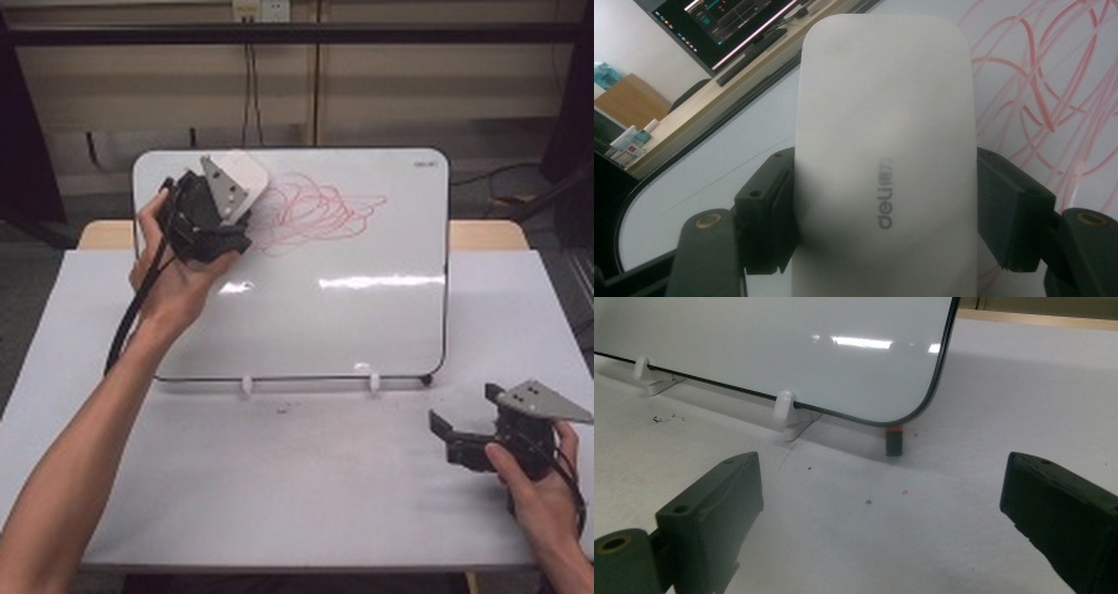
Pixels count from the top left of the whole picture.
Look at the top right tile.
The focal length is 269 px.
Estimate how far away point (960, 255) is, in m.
0.09
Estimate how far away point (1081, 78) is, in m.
0.12
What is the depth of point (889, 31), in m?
0.09
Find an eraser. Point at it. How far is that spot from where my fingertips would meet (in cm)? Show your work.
Where the fingertips would meet: pixel (878, 166), depth: about 11.4 cm
Eraser: pixel (884, 154), depth: about 8.8 cm
Ahead = object depth - fingertip depth = 8.8 - 11.4 = -2.6 cm
Right of the fingertips: about 0.0 cm
Down from the fingertips: about -0.6 cm
Straight-line distance = sqrt(ahead^2 + right^2 + down^2) = sqrt((-2.6)^2 + 0.0^2 + (-0.6)^2) = 2.7 cm
